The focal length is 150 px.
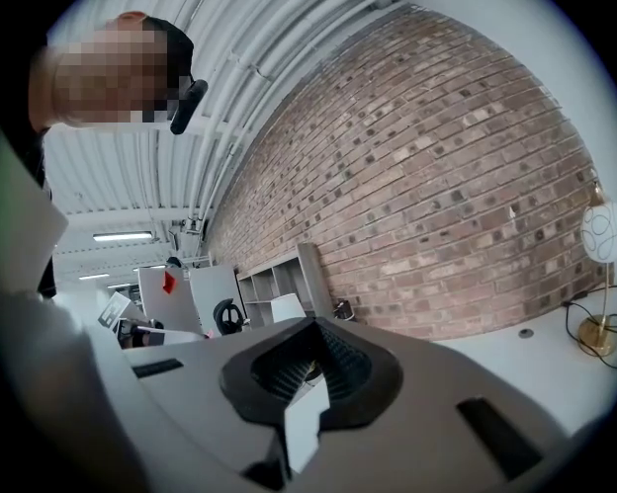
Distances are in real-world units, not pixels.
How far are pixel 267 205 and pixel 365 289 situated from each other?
0.936 m

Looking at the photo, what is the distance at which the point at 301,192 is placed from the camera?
88.2 centimetres

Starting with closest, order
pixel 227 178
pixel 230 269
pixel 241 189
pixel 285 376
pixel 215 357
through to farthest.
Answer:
1. pixel 215 357
2. pixel 285 376
3. pixel 241 189
4. pixel 230 269
5. pixel 227 178

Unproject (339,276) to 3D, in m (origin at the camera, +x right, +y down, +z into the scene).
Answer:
(0.158, 0.151, 0.745)

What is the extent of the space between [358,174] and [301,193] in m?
0.377

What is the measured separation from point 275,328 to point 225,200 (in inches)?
89.43

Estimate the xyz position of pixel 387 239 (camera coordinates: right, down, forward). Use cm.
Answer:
(31.9, -2.8, 56.5)

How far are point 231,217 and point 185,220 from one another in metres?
2.002

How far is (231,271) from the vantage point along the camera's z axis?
164.6 cm

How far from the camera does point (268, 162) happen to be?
3.648 feet

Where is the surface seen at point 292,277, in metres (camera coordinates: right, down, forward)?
(-0.106, 0.199, 0.959)

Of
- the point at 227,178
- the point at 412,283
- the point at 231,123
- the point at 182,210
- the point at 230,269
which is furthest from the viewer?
the point at 182,210

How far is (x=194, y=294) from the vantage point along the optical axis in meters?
1.284

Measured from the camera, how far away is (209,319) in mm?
1296

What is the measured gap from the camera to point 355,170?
0.626 metres

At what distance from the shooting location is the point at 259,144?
47.47 inches

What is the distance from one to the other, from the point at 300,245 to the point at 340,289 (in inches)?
12.19

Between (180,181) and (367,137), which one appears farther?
(180,181)

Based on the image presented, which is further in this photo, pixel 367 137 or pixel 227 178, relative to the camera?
pixel 227 178

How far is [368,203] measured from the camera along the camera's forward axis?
0.605 metres

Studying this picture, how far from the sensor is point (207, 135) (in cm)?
102.4

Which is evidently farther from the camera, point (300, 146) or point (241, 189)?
point (241, 189)

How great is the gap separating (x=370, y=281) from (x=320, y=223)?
1.267 feet
